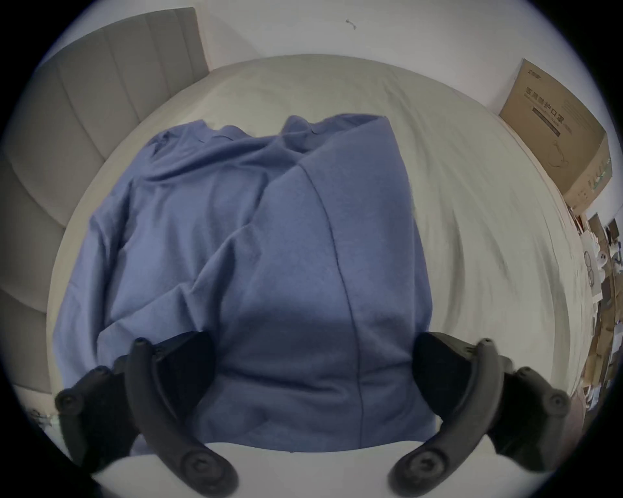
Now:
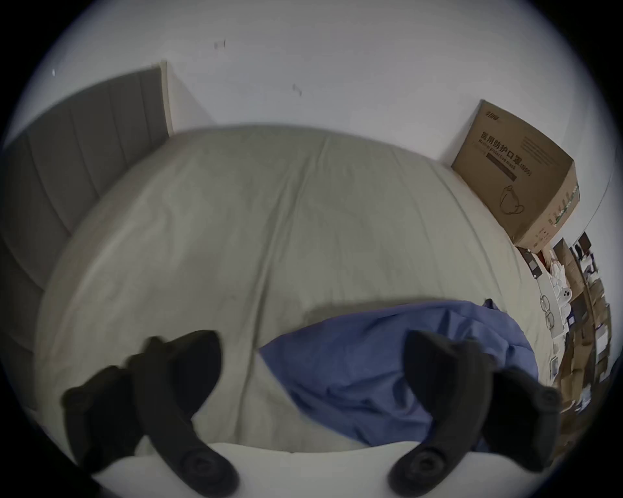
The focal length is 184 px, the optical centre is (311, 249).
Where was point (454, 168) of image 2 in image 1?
[502, 116]
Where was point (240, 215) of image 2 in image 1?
[361, 94]
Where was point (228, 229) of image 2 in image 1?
[356, 100]
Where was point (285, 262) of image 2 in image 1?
[430, 130]
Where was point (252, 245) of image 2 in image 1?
[392, 113]
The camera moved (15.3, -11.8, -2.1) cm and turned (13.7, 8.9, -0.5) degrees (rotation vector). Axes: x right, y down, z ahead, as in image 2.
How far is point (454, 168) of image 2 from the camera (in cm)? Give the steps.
Match in image 1: (502, 116)
Lens distortion: too large to triangulate
Depth by eye ≈ 80.2 cm
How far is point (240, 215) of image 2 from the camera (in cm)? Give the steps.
Match in image 1: (361, 94)
Lens distortion: too large to triangulate
Depth by eye ≈ 28.0 cm
